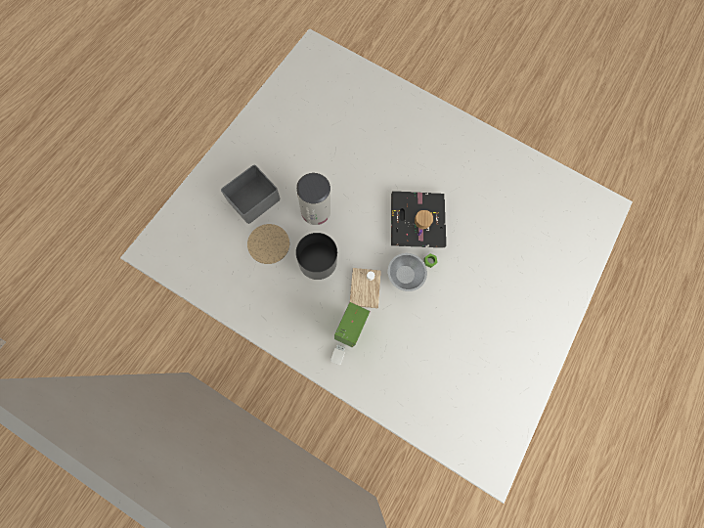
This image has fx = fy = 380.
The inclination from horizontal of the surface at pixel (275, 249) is 0 degrees.
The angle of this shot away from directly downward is 16 degrees.
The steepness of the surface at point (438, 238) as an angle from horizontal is 0 degrees.
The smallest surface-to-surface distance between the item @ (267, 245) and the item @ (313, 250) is 0.03 metres.
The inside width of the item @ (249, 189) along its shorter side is 0.08 metres.
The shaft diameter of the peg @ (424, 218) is 0.04 metres.
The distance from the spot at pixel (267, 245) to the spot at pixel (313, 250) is 0.10 metres.
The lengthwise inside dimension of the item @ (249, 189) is 0.09 metres.
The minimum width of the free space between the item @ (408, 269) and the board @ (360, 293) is 0.02 metres.
